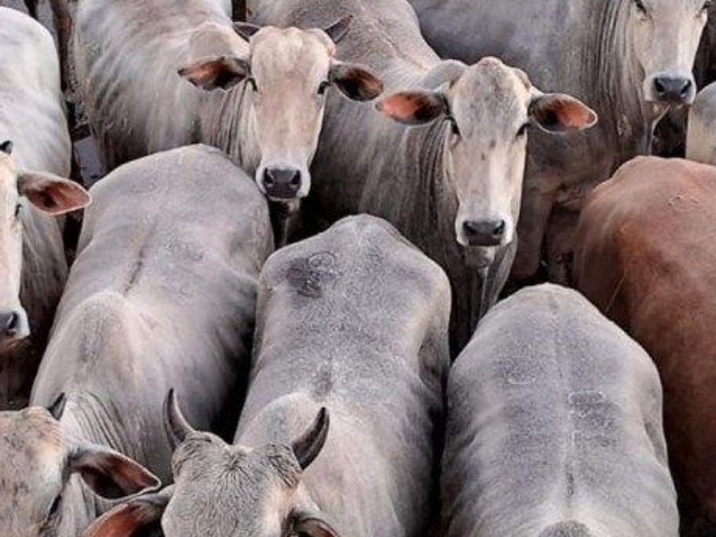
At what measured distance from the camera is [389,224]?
6348 millimetres

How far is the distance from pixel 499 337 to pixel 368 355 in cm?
45

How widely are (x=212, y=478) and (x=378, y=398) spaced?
1307 mm

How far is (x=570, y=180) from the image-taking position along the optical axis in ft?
24.0

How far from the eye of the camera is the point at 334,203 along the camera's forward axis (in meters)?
7.16

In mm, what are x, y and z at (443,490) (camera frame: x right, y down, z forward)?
(273, 711, 5234)

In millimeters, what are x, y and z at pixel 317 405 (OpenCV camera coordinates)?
(-125, 417, 4970)

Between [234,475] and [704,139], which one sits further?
[704,139]

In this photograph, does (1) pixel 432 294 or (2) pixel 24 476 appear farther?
(1) pixel 432 294

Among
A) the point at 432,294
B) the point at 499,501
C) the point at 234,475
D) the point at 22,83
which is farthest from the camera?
the point at 22,83

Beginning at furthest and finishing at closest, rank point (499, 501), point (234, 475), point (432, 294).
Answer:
point (432, 294) > point (499, 501) > point (234, 475)

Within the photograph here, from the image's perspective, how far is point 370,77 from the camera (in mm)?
6626

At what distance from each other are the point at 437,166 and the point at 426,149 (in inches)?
4.1

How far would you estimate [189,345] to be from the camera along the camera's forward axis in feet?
18.4

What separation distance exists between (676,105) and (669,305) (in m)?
1.50

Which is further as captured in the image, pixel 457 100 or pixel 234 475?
pixel 457 100

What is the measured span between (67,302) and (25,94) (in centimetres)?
160

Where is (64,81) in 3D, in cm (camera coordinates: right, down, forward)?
(-178, -113, 978)

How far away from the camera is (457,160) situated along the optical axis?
20.7 feet

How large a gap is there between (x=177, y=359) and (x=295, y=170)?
123 centimetres

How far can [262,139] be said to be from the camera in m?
6.52

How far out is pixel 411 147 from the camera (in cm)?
678

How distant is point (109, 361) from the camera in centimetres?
520
